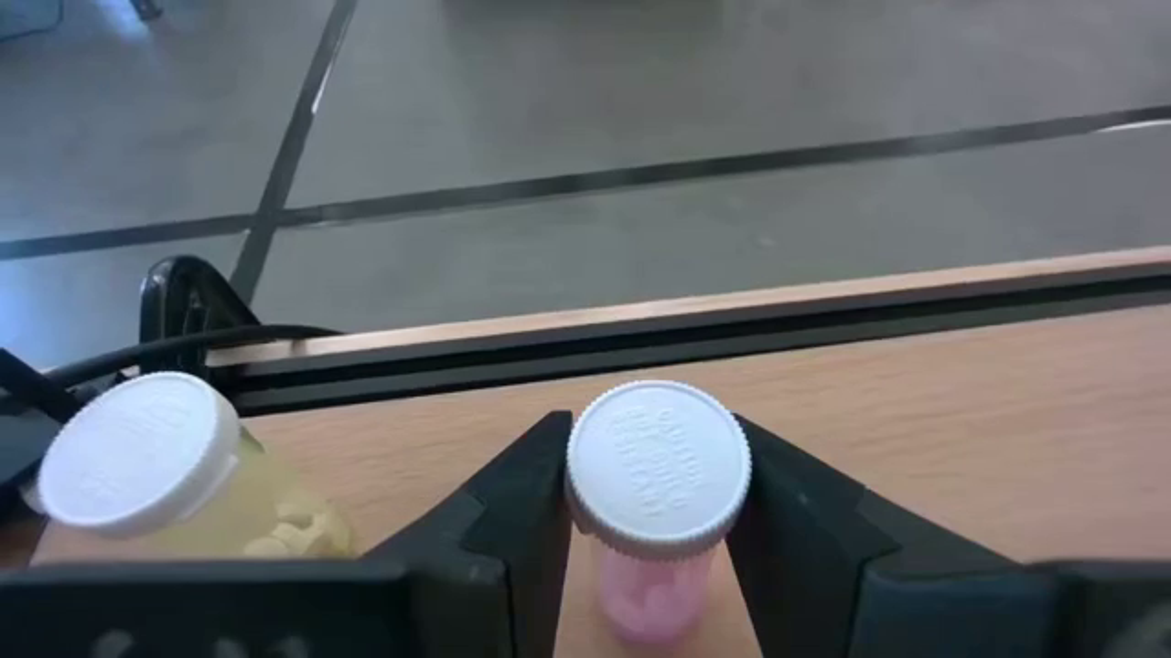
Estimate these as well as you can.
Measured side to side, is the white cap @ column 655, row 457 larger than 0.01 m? yes
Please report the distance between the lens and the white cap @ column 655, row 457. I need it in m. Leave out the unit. 0.081
